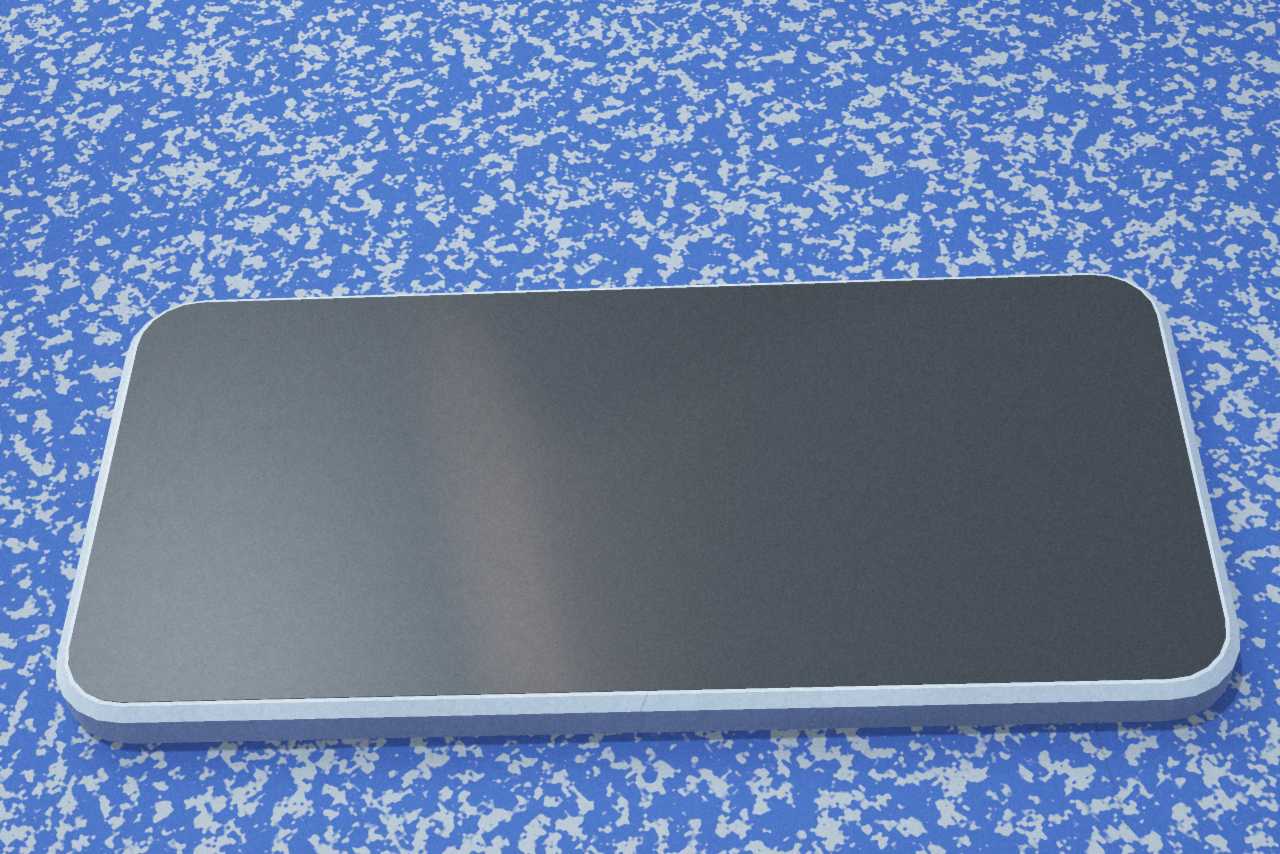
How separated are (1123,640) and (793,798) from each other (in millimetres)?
45

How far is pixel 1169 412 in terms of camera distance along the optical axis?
26.6 cm

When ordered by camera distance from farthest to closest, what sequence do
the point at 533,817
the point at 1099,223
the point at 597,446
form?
the point at 1099,223 > the point at 597,446 > the point at 533,817

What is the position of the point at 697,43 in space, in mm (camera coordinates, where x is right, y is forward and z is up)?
(10, 333, 65)

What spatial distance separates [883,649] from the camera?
0.24 m

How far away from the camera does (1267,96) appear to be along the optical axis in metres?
0.32

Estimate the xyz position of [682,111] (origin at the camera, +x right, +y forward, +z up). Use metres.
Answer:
(0.007, 0.322, 0.052)

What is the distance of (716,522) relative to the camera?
0.845ft

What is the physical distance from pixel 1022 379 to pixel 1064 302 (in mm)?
16

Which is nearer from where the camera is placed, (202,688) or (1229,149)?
(202,688)

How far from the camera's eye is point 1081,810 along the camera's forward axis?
0.779 ft

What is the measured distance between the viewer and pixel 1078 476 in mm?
259

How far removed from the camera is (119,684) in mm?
246

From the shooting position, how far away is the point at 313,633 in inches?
9.82

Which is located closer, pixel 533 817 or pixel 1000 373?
pixel 533 817

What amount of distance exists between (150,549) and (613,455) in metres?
0.06

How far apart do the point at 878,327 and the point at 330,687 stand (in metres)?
0.09

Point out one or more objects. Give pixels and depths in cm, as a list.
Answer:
- phone (650,515): 25.9 cm
